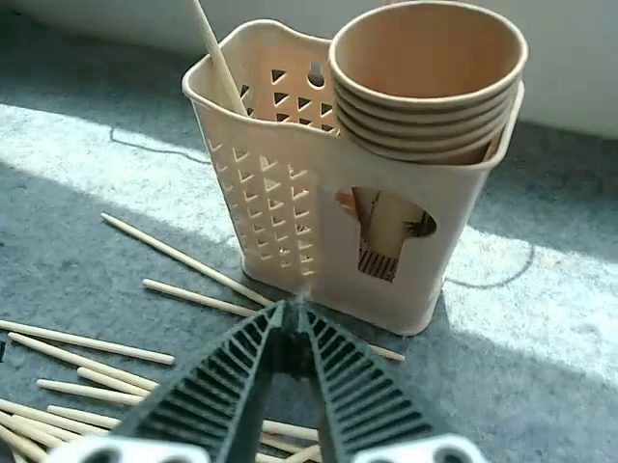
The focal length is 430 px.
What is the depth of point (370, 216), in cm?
22.1
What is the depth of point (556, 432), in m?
0.251
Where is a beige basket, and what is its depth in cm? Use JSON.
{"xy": [282, 173], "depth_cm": 21.2}
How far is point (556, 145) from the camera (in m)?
0.407
